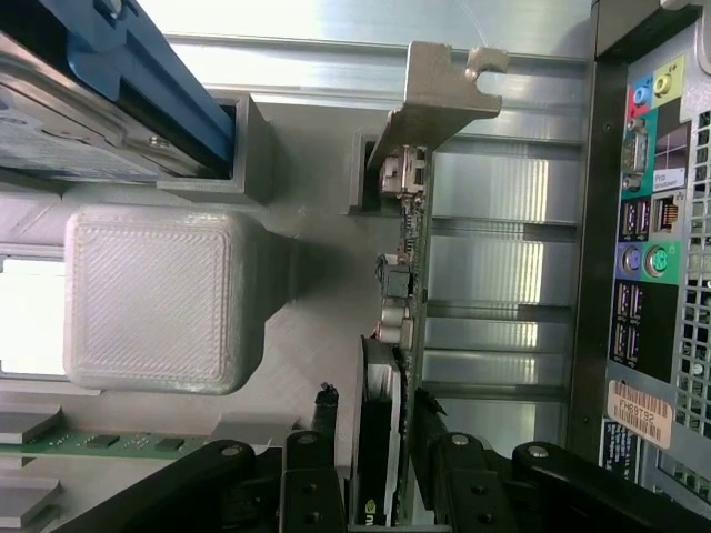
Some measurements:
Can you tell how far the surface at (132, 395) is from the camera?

20.4 centimetres

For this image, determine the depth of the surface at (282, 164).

20.2 centimetres

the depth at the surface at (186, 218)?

6.3 centimetres

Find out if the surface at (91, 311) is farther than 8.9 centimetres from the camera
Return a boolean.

false

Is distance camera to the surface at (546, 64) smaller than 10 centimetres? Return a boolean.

false

